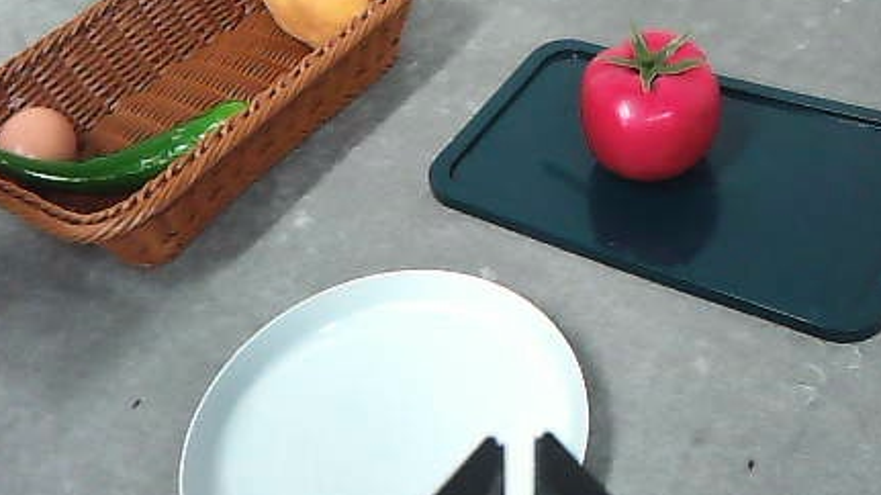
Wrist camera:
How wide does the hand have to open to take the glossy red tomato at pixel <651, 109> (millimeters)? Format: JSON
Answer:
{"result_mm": 75}
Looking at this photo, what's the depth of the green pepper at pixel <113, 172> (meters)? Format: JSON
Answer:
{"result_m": 0.528}
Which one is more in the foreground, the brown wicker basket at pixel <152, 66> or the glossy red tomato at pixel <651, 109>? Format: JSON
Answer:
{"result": "glossy red tomato"}
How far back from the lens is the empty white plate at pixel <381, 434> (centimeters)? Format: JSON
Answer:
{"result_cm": 42.7}
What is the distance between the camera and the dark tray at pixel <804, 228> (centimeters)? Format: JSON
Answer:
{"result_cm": 47.9}
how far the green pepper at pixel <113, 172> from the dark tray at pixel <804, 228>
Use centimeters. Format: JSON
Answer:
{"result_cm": 38.4}
